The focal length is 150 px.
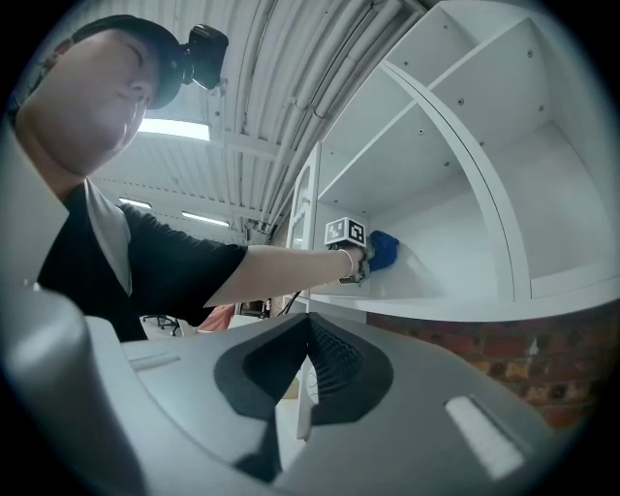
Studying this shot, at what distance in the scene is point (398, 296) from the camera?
404mm

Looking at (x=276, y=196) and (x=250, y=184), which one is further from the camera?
(x=250, y=184)

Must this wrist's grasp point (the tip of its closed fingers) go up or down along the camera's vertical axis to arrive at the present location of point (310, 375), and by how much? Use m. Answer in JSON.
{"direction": "down", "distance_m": 0.255}

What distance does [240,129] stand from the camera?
140.6cm

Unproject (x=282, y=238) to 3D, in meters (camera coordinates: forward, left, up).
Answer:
(2.643, 0.520, 0.099)

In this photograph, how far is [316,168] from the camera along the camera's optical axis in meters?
0.539

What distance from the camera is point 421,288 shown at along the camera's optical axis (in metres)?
0.340

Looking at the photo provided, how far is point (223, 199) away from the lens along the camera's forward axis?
2.898 meters

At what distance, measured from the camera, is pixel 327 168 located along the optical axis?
0.561 metres

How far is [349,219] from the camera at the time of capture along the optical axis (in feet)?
1.150

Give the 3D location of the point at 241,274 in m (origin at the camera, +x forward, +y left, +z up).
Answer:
(0.213, 0.107, -0.047)

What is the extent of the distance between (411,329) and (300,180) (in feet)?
2.641

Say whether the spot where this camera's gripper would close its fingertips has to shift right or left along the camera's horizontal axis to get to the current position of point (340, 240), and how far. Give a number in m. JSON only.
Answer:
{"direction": "right", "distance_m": 0.076}

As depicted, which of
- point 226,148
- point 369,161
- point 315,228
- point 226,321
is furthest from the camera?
point 226,321

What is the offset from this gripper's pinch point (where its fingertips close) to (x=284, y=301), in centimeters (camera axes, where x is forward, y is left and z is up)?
(52.3, 11.2, -20.6)

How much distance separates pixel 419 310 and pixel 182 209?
447.1cm

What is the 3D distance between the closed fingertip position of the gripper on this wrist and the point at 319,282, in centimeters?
18.5

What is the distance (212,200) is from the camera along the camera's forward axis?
295.1cm

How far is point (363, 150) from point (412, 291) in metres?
0.396

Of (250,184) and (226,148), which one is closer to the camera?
(226,148)

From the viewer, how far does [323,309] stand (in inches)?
16.15

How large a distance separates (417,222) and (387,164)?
0.667 ft

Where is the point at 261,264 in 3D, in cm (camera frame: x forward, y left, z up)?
(23.1, 8.1, -3.4)

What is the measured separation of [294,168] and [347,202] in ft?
4.187

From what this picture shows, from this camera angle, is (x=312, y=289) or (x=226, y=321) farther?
(x=226, y=321)

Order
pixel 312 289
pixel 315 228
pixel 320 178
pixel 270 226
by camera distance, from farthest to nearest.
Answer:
pixel 270 226, pixel 320 178, pixel 315 228, pixel 312 289

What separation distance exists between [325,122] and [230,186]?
2.238 m
